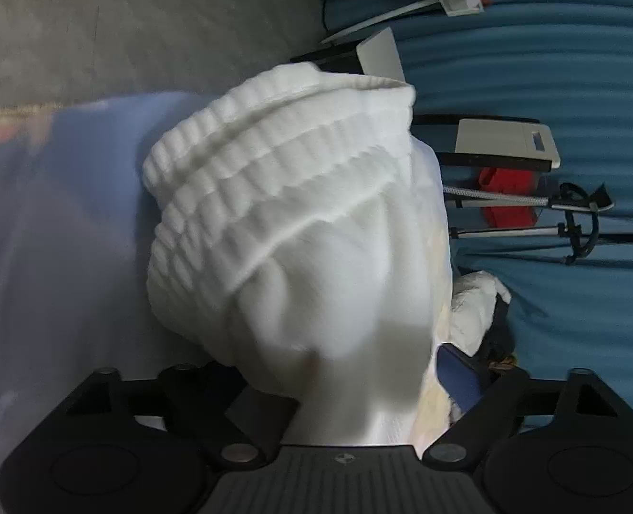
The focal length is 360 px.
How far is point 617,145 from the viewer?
3.742 feet

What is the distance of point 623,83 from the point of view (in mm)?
1047

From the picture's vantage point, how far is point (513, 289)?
152.2 cm

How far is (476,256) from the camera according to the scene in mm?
1589

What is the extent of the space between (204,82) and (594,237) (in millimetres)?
1428

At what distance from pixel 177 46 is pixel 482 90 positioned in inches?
51.20

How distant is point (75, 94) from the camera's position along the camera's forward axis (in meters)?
0.649

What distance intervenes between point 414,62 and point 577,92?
805 mm

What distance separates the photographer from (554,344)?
1445mm

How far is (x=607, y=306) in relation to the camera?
4.204 feet

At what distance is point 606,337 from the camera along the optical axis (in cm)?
129.4

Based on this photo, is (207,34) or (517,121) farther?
(517,121)

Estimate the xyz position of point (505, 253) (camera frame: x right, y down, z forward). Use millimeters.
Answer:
(869, -18, 1516)

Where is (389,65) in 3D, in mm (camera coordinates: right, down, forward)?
(255, -708, 1184)

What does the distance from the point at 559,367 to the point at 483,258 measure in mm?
697

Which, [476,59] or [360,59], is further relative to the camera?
[476,59]

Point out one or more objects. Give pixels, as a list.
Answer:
- white garment (294, 228)

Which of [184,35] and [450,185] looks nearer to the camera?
[184,35]
